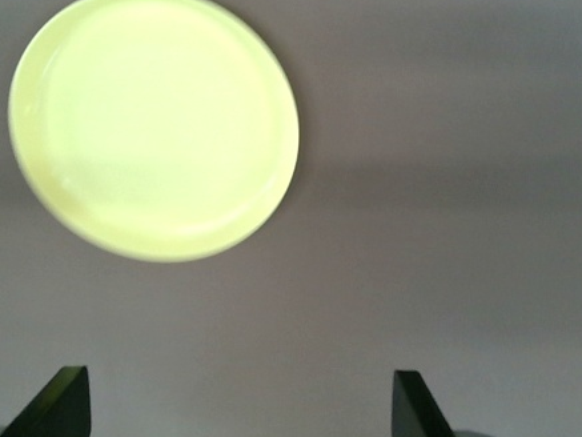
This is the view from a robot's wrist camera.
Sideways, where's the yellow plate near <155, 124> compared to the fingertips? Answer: left by 2.8 inches
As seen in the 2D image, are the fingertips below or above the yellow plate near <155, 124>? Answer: below
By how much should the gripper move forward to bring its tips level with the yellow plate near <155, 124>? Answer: approx. 7.6 inches
